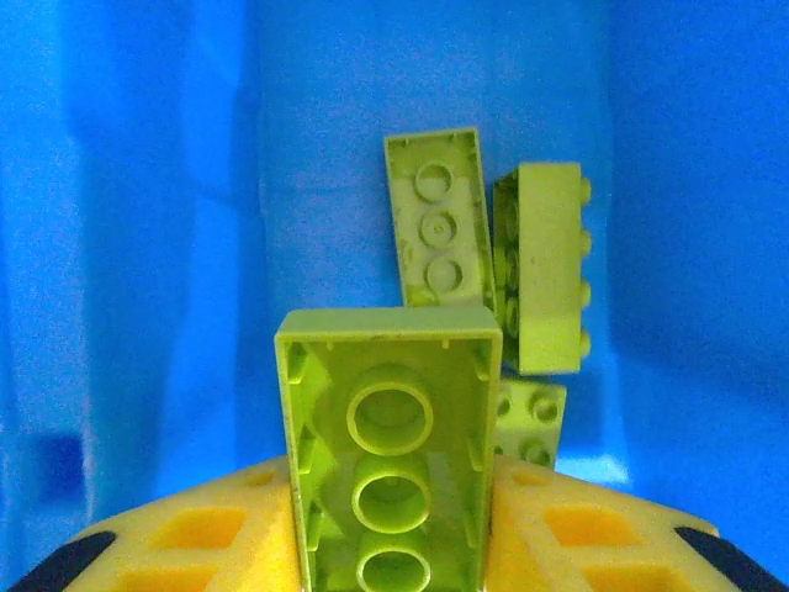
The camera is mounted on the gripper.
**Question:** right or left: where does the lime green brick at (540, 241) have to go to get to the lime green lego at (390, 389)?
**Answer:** Left.

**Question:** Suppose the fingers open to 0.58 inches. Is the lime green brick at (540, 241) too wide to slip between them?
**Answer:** Yep.

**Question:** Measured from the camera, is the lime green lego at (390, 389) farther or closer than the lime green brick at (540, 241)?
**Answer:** Closer.

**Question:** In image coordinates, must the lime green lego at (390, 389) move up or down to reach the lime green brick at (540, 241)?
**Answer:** Up.

